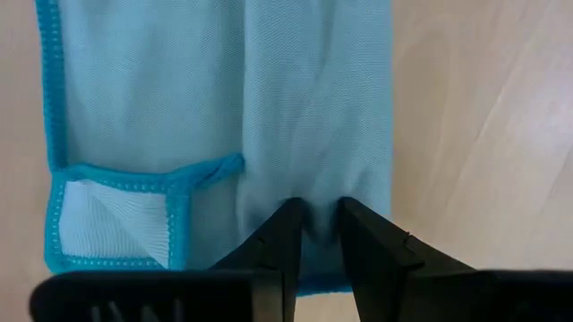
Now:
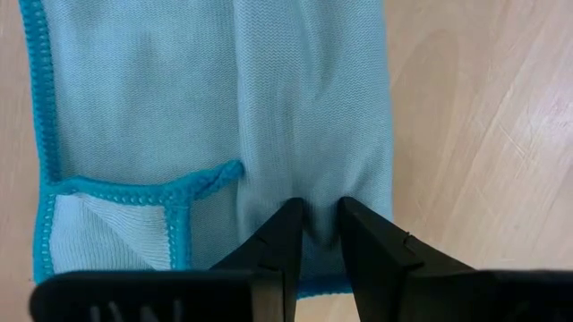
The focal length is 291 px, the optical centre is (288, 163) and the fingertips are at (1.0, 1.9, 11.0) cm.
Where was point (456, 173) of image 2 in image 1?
[449, 175]
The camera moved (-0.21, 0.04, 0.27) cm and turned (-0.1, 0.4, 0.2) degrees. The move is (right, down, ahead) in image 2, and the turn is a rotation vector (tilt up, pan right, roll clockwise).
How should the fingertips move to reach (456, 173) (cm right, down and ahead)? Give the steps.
Same point in image 1: (449, 175)
Lens distortion: small
Corrected for the turn = (449, 175) rotated by (0.1, -0.4, -0.2) degrees = (446, 174)
Disparity in x = 446 - 456 = -10 px
Pixels from centre = 446 - 288 = 158 px
Depth = (focal length * move right - pixels from centre * move ahead) / disparity = (291 * (-0.21) - 158 * 0.27) / (-10) = (-61.11 - 42.66) / (-10) = -103.77 / (-10) = 10.4 cm
Right of the camera = (x - centre x) * depth / focal length = (456 - 288) * 10.4 / 291 = 6.0 cm
Down from the camera = (y - centre y) * depth / focal length = (173 - 163) * 10.4 / 291 = 0.4 cm
From the fingertips = (right, down, depth) - fingertips = (6.0, 0.4, 10.4) - (1.0, 1.9, 11.0) = (5.0, -1.5, -0.6) cm
Between the fingers? no
